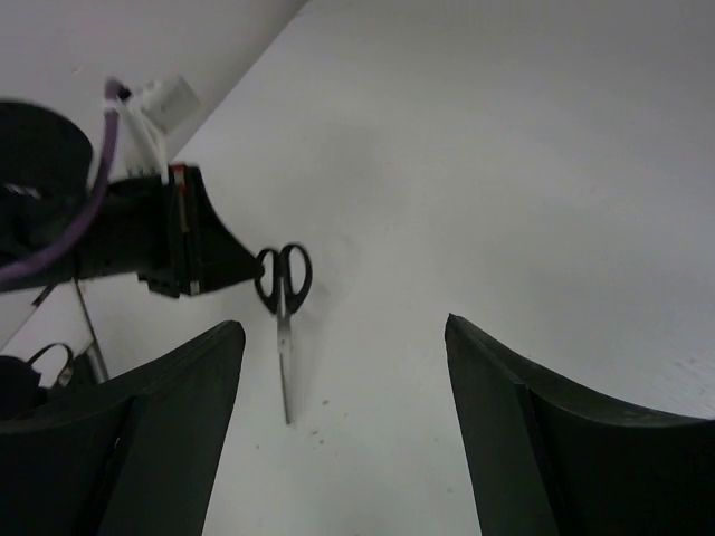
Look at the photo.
More than 20 centimetres between the camera and pixel x=477, y=375? Answer yes or no.
Answer:
No
What's the z-distance of the scissors at x=283, y=324 from the camera?
Answer:
39 centimetres
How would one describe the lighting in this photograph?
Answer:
Dim and rather uneven
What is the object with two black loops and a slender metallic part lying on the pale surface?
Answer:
A pair of scissors
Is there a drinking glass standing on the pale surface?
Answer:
No, there is no drinking glass on the surface.
